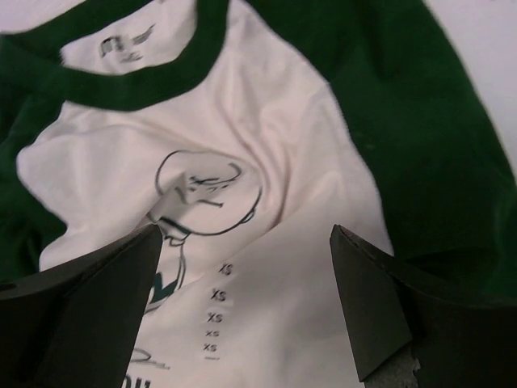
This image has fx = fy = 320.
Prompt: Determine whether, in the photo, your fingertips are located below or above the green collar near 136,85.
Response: below

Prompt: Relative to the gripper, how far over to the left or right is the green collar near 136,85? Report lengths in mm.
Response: left: 81 millimetres

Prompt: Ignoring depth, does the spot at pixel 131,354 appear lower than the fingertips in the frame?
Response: yes

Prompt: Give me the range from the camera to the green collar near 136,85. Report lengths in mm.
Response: 224 millimetres

